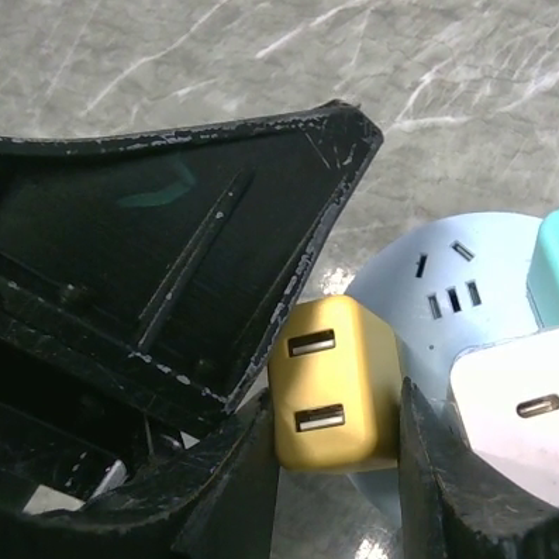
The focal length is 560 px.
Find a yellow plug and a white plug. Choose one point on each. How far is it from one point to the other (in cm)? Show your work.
Yellow plug: pixel (335, 379), depth ≈ 12.8 cm
White plug: pixel (541, 413), depth ≈ 9.5 cm
Gap across the image ≈ 3.7 cm
Depth gap = 12.8 - 9.5 = 3.3 cm
Total distance = sqrt(gap across the image^2 + depth gap^2) = sqrt(3.7^2 + 3.3^2) = 5.0 cm
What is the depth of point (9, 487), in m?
0.092
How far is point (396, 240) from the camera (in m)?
0.176
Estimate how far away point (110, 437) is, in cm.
9.5
